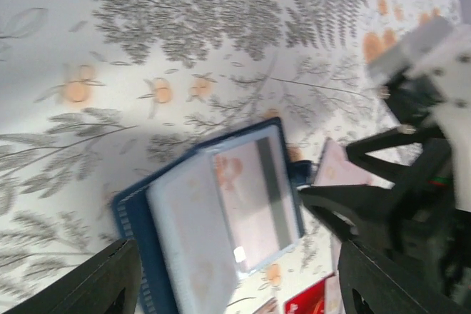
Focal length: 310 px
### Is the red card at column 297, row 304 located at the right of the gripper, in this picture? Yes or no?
Yes

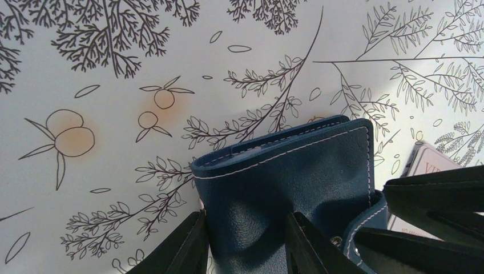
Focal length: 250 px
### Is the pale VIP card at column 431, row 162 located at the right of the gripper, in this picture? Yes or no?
Yes

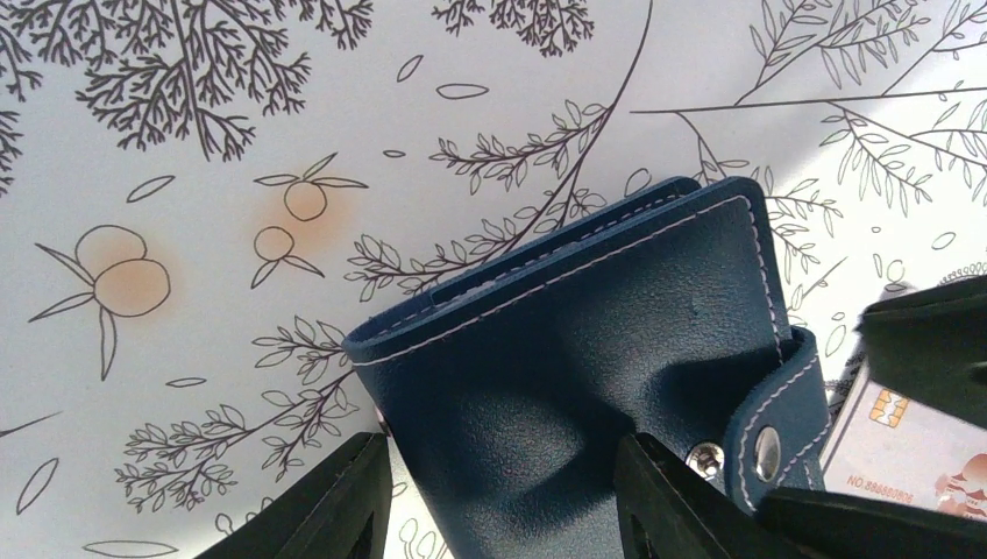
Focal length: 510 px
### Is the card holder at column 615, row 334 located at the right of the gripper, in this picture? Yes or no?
Yes

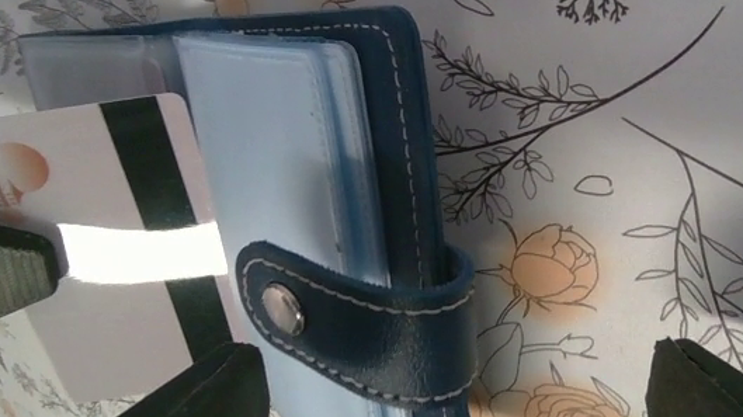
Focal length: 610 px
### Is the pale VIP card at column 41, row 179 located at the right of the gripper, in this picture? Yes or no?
No

